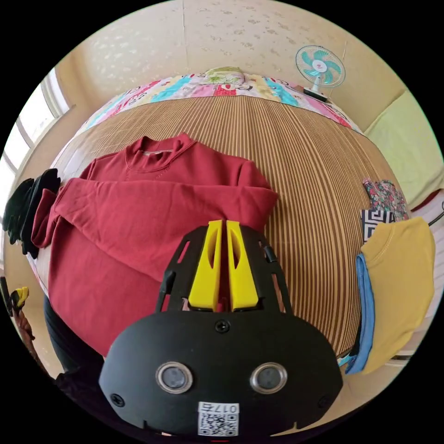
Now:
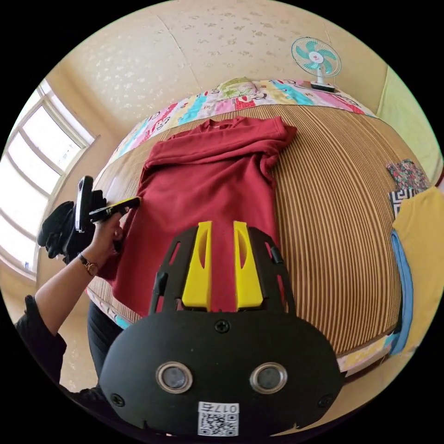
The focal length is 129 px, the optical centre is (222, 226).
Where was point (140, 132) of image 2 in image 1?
[113, 105]
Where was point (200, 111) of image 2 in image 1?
[177, 91]
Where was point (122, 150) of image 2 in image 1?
[91, 123]
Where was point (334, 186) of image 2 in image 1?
[300, 190]
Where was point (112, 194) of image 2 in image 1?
[68, 171]
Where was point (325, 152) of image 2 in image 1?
[297, 153]
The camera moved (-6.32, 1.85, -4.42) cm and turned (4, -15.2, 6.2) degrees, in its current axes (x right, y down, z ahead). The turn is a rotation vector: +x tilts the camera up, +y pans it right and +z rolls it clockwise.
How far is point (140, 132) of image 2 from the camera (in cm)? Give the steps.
In image 1: (113, 105)
Lens distortion: too large to triangulate
Depth ≈ 93.3 cm
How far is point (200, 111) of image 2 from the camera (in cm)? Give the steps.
In image 1: (177, 91)
Lens distortion: too large to triangulate
Depth ≈ 67.0 cm
